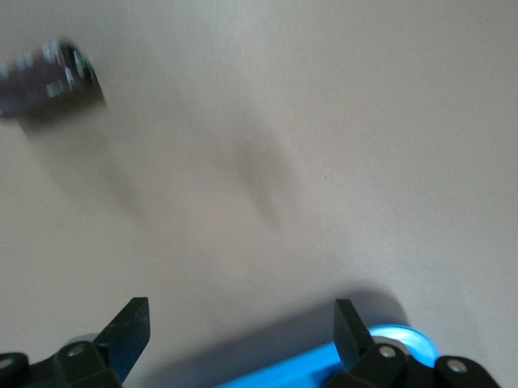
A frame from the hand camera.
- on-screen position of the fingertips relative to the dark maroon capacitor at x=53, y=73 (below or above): Below
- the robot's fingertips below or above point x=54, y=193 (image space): Below
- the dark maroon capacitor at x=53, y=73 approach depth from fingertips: 0.029 m
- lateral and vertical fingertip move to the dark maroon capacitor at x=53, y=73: Left: 0.112 m; up: 0.133 m
